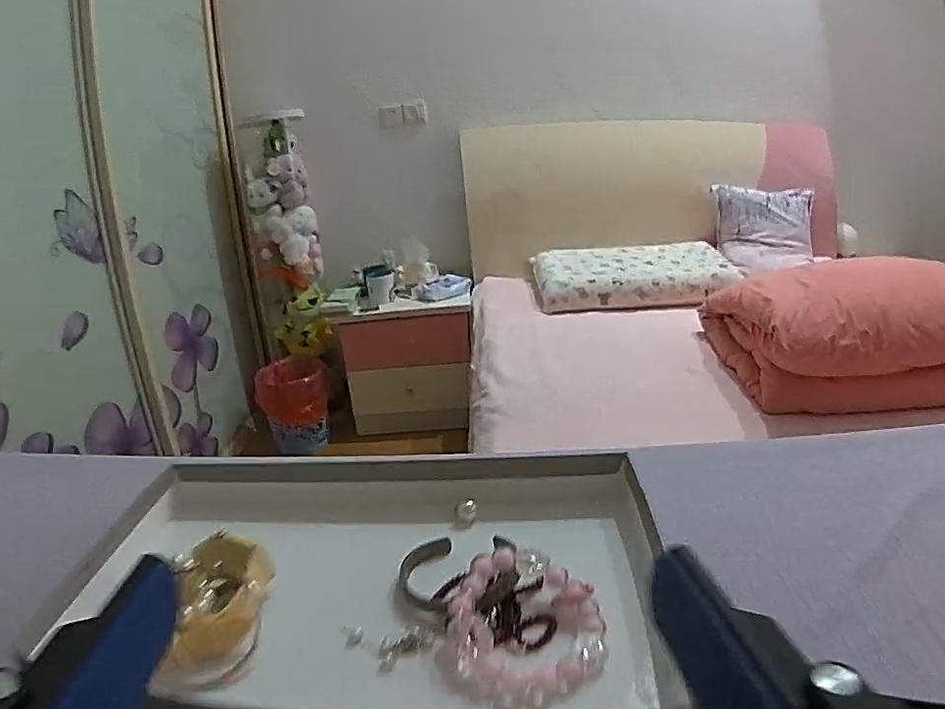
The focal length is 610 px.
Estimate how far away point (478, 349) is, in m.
1.67
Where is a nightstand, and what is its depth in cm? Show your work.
Position in the image: (408, 350)
Edges: (401, 298), (413, 430)
Apparent size = sqrt((413 - 401)^2 + (430 - 298)^2) = 133 px
Physical size ≈ 46.4 cm
Depth = focal length * physical size / apparent size = 610 * 46.4 / 133 = 212.8 cm
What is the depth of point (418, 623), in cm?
29.7
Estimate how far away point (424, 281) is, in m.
2.11
